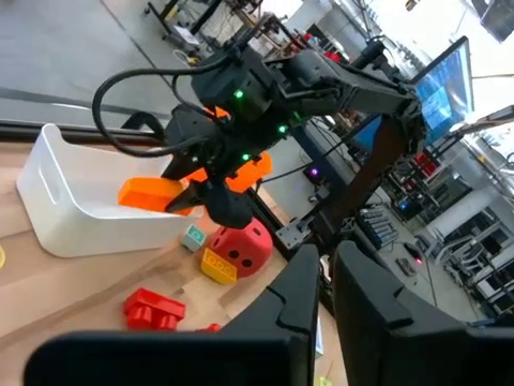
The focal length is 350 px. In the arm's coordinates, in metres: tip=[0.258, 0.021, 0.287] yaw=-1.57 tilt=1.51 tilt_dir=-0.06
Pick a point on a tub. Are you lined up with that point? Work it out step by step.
Tub: pixel (70, 219)
Going straight down, the gripper lands: below the picture
Gap right in the picture ≈ -0.093 m
Gap up in the picture ≈ 0.220 m
Picture right, in the arm's axes = (cos(yaw), sin(yaw)) = (cos(-1.57), sin(-1.57)) = (0.001, -1.000)
Picture up, in the arm's axes = (-sin(yaw), cos(yaw)) = (1.000, 0.001)
Move = gap right · picture right + gap up · picture up = -0.093 · (0.001, -1.000) + 0.220 · (1.000, 0.001) = (0.220, 0.093) m
New position = tip + move = (0.258, 0.021) + (0.220, 0.093) = (0.478, 0.114) m
Length of the move = √(0.220² + 0.093²) = 0.239 m
Lined up (within 0.02 m)? 0.239 ≥ 0.02, so no
